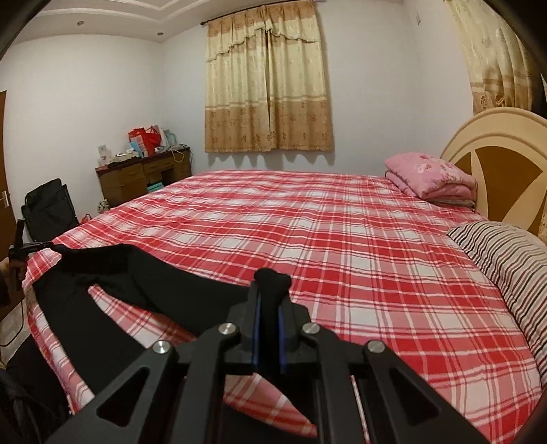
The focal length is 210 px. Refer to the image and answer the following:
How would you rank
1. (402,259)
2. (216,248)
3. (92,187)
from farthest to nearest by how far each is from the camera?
(92,187) → (216,248) → (402,259)

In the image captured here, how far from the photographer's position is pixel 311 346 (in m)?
0.069

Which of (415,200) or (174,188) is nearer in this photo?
(415,200)

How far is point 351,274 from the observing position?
0.412 meters

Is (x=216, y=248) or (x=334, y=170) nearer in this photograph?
(x=216, y=248)

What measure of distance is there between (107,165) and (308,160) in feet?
7.338

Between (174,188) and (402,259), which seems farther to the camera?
(174,188)

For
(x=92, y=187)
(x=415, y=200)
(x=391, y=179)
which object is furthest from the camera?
(x=92, y=187)

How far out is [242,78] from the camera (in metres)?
2.022

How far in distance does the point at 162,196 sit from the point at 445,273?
1.212m

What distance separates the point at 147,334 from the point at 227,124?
246.5cm

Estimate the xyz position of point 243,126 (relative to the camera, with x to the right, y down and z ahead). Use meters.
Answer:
(-0.335, -1.096, 2.253)

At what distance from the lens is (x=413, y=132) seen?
1696 mm

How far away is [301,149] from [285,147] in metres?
0.177

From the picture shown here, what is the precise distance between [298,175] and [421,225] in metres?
0.895

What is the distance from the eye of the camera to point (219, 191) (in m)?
1.054

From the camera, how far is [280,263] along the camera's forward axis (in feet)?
1.519

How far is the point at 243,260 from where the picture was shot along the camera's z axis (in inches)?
18.64

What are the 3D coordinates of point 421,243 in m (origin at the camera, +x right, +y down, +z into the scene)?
(0.415, 0.053, 0.493)

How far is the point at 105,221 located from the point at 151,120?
2487 millimetres

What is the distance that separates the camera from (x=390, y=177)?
1.192 metres

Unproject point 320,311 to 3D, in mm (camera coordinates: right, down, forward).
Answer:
(78, 146, 321)

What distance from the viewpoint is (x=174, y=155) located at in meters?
2.375
